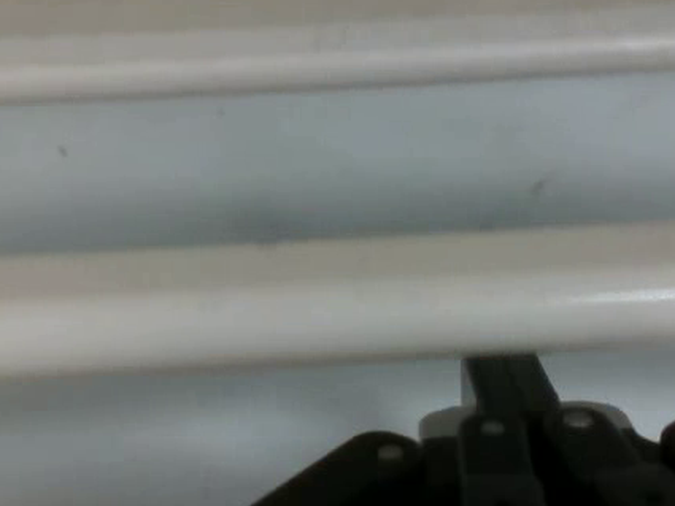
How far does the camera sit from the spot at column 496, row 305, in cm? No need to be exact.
about 14 cm

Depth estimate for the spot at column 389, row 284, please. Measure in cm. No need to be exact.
about 14 cm

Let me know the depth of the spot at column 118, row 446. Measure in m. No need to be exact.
about 0.25 m

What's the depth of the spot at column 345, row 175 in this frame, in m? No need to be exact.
about 0.26 m

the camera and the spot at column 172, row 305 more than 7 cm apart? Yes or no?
yes

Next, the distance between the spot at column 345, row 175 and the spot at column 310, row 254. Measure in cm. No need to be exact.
about 12 cm

